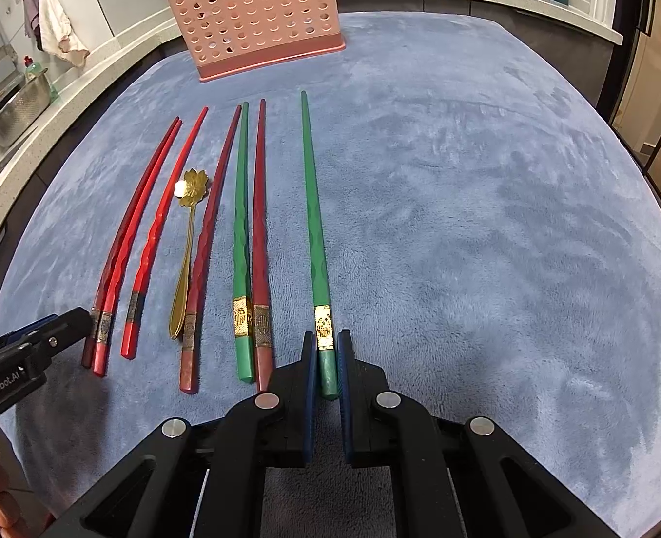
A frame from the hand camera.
**does point (155, 144) sit closer to the lens than point (222, 312) does
(a) Yes (b) No**
b

**Which is the more distant of point (324, 440) and point (289, 227)?
(a) point (324, 440) (b) point (289, 227)**
b

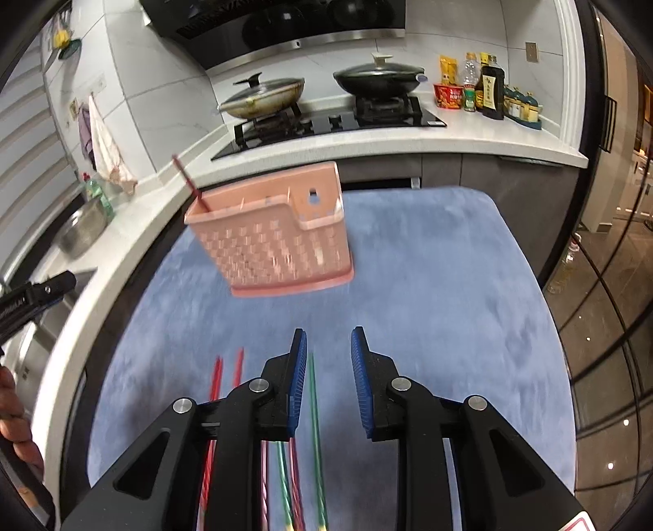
**does point (358, 434) sit closer to the lens than point (389, 288) does
(a) No (b) Yes**
b

**Which is the more distant of point (181, 369) and point (222, 125)?
(a) point (181, 369) (b) point (222, 125)**
b

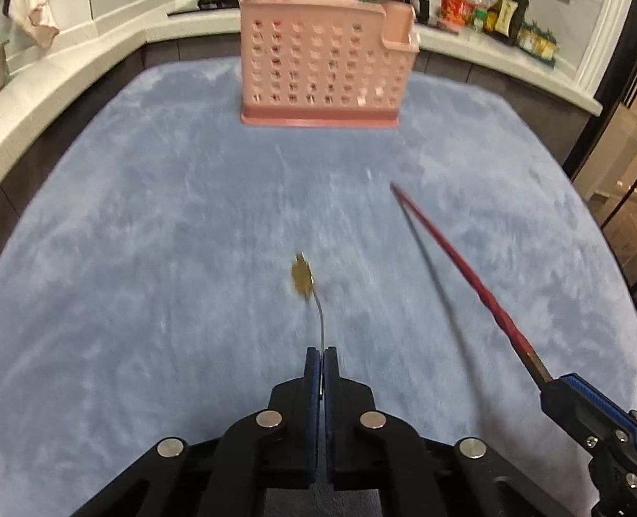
**does point (387, 267) sit closer to the lens than point (254, 144) does
(a) No (b) Yes**
b

**Which is the more distant of point (484, 25) and point (194, 273)?
(a) point (484, 25) (b) point (194, 273)**
a

